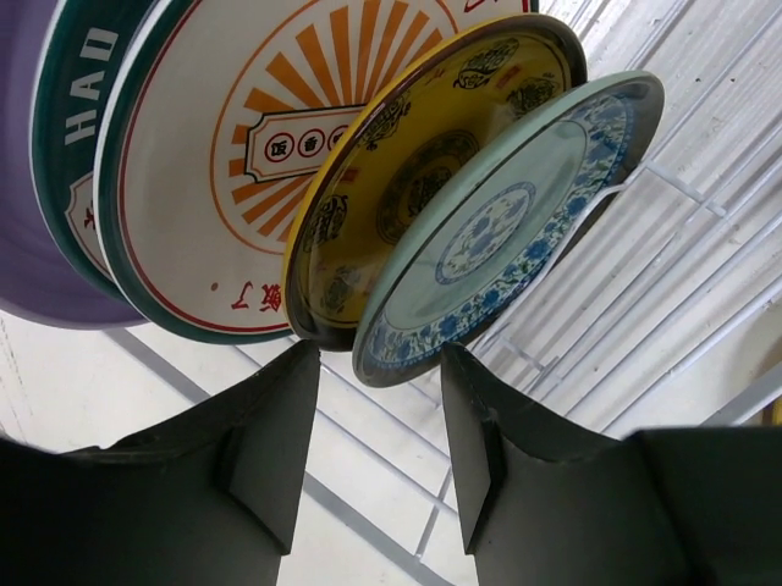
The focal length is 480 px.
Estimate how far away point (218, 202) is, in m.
0.159
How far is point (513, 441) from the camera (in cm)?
7.1
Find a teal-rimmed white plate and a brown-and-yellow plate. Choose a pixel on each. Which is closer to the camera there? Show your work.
Teal-rimmed white plate: at (501, 220), depth ≈ 19.2 cm
Brown-and-yellow plate: at (506, 66), depth ≈ 16.4 cm
Compare the depths: 16.4 < 19.2
Answer: brown-and-yellow plate
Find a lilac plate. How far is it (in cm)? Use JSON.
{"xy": [42, 289], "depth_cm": 15.0}
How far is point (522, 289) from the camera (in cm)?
25.4
